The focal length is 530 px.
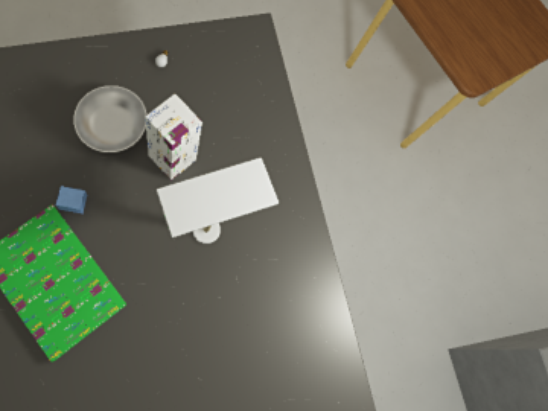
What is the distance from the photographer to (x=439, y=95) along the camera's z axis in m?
2.166

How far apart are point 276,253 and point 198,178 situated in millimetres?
315

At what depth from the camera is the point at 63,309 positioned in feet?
3.142

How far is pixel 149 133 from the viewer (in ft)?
3.137

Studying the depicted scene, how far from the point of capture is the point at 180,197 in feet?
2.699

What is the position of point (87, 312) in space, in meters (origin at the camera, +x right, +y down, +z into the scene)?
(-0.348, 0.202, 0.965)

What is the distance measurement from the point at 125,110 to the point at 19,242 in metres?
0.351

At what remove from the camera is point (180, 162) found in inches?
40.39

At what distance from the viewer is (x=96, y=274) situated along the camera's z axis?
38.82 inches

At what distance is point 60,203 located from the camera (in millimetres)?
994

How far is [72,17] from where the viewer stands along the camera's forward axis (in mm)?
1956

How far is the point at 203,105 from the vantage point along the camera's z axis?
3.756 feet

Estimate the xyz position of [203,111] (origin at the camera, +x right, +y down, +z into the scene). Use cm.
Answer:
(-15.4, -20.4, 114.1)

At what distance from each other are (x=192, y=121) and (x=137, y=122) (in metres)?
0.228

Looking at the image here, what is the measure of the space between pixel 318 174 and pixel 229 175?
1160mm

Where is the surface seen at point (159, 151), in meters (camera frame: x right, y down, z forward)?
(-0.220, -0.104, 0.997)

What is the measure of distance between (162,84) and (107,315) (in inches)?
19.99
